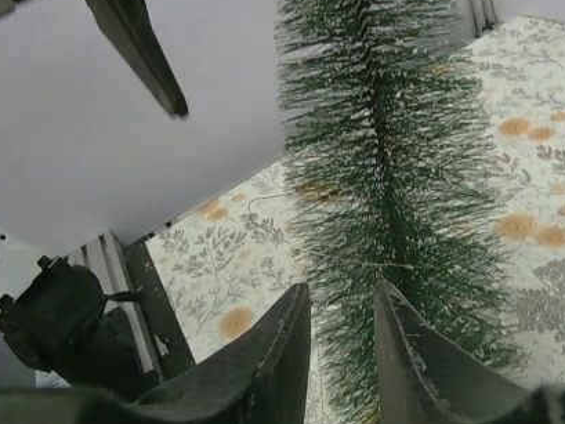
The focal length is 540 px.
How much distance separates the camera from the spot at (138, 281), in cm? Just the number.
73.2

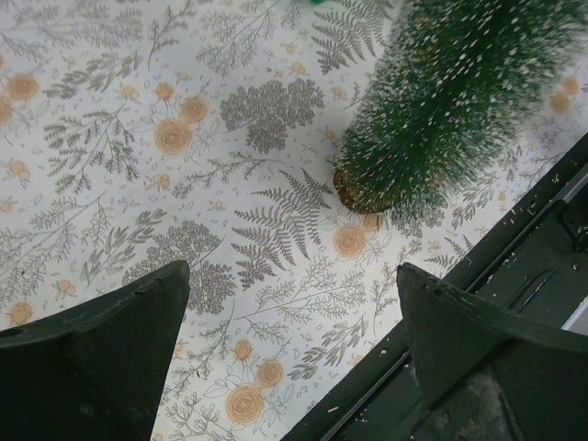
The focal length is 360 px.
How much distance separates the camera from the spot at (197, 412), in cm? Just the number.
36.8

